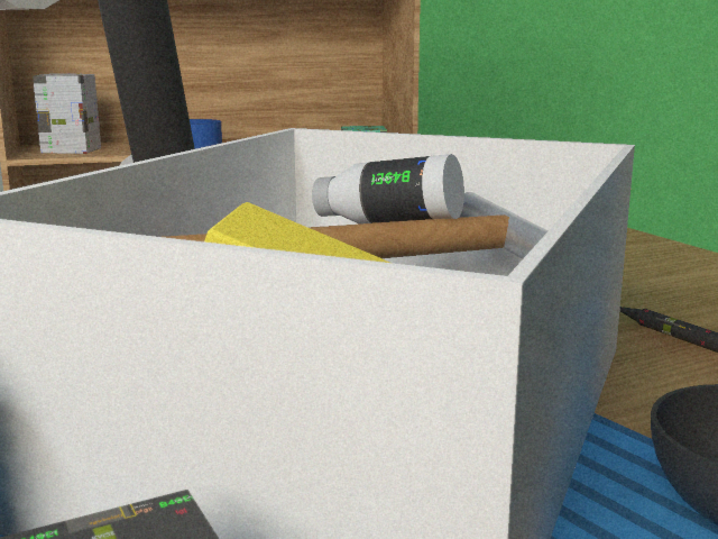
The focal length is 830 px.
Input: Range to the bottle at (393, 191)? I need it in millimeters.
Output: about 583 millimetres
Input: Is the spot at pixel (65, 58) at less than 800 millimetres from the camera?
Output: no
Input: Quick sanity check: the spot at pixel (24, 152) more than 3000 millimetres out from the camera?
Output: no
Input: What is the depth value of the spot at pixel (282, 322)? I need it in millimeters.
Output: about 332 millimetres
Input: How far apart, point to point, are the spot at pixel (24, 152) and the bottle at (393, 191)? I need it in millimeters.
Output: about 1093 millimetres
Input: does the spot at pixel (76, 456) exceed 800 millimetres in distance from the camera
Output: no
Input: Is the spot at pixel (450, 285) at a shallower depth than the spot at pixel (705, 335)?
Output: yes
